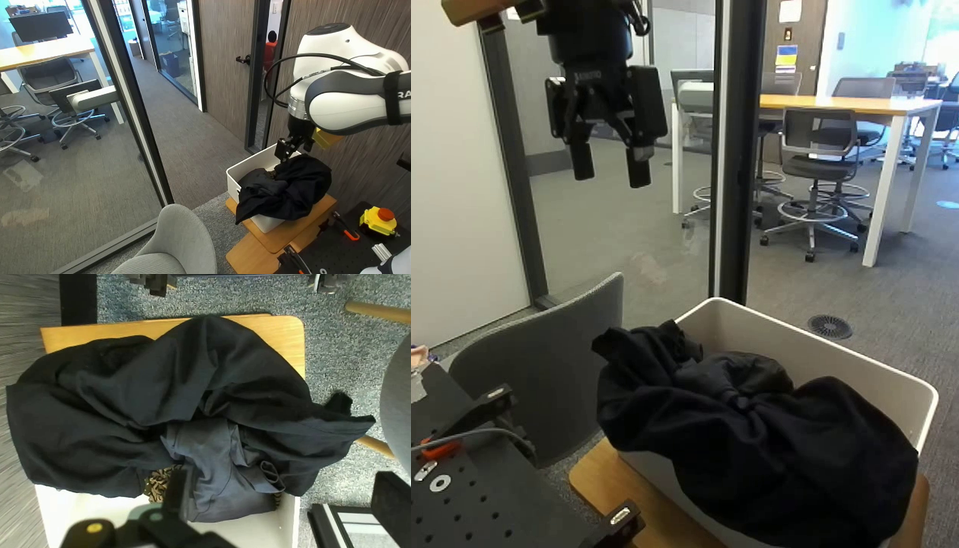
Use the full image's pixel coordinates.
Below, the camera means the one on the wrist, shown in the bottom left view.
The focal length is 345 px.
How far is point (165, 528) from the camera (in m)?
0.108
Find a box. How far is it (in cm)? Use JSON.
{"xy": [253, 536], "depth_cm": 57.2}
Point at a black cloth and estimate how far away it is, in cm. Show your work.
Pixel: (139, 390)
Opposite edges: (7, 408), (320, 405)
Size in the image = √((320 − 7)² + (408 − 405)²) = 313 px
Actual size ≈ 35.6 cm
Distance from the camera = focal length × actual size ÷ size in the image = 345 × 35.6 ÷ 313 = 39.2 cm
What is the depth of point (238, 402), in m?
0.431
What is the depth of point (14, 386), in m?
0.393
